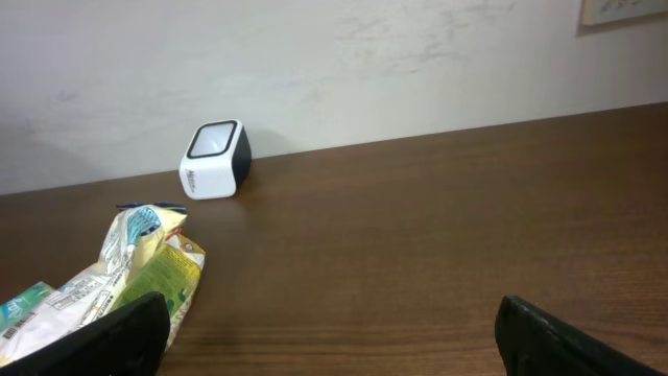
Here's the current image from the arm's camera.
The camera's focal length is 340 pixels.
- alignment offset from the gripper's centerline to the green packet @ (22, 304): left by 305 millimetres and down by 172 millimetres
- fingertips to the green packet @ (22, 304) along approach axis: 179 millimetres
